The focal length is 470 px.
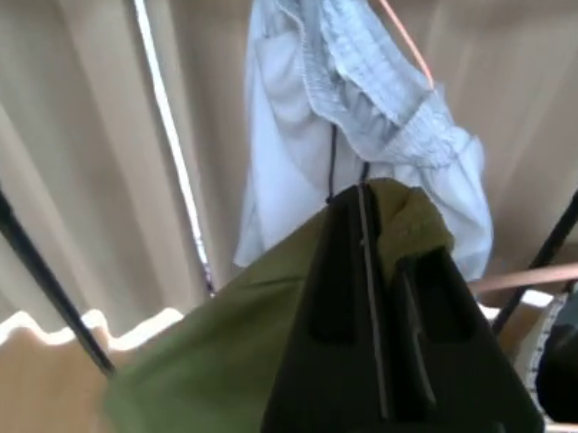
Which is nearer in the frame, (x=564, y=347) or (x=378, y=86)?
(x=378, y=86)

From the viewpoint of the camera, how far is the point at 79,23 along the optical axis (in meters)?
0.668

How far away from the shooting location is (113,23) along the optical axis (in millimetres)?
644

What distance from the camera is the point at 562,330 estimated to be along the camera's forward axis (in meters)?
0.985

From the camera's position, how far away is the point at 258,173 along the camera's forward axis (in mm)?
698

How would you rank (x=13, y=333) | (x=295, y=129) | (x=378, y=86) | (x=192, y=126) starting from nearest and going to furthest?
(x=378, y=86) → (x=295, y=129) → (x=192, y=126) → (x=13, y=333)

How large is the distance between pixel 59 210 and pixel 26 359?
0.599 meters

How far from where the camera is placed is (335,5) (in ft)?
1.496

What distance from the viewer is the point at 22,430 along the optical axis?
116.7 centimetres

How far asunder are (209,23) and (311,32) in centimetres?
25.0

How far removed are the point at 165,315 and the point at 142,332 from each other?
0.080 m

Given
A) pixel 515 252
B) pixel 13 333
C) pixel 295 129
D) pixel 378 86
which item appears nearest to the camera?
pixel 378 86

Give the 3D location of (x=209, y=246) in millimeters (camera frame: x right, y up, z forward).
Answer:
(-167, -64, 1021)

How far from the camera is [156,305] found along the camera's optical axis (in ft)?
4.132

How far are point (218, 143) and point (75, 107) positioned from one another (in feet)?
0.740

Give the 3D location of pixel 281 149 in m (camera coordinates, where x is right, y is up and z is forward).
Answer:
(-0.009, 0.091, 0.638)

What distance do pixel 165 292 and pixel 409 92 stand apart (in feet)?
3.118

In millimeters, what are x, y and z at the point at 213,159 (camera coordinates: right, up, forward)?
(-128, 100, 833)

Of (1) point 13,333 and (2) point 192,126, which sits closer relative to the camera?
(2) point 192,126

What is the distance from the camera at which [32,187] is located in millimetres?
851

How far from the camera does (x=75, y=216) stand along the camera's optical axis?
3.014 feet

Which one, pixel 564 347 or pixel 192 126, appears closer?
pixel 192 126

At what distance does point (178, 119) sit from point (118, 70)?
10.6cm
